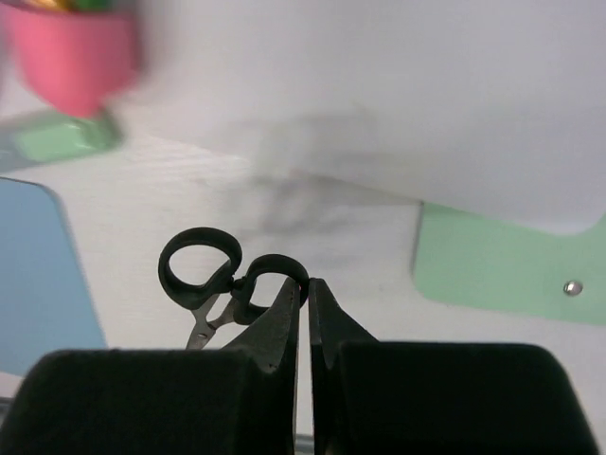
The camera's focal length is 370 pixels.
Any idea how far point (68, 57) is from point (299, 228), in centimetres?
12.2 cm
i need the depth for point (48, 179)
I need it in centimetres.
21.6 cm
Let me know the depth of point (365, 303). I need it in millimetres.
217 mm
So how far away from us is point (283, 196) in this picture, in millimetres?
191 mm
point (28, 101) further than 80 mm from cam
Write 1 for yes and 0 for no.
1
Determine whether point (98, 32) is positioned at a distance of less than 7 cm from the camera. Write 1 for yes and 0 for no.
0
